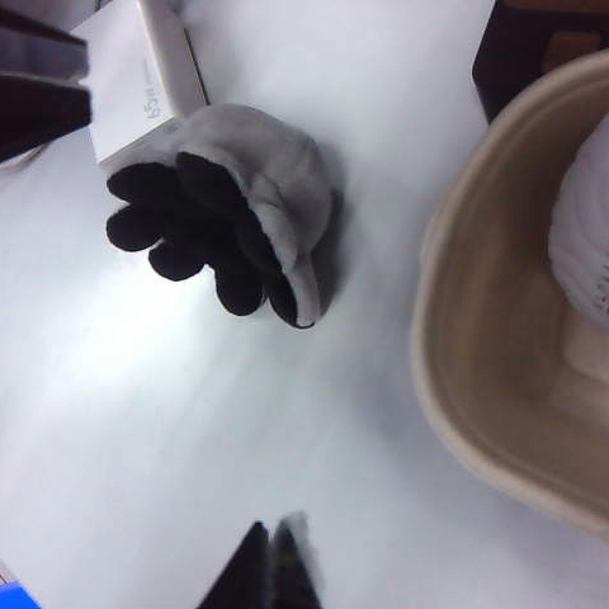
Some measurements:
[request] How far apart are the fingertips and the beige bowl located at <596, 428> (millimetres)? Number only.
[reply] 121
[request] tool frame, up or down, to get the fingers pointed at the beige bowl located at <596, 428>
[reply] down
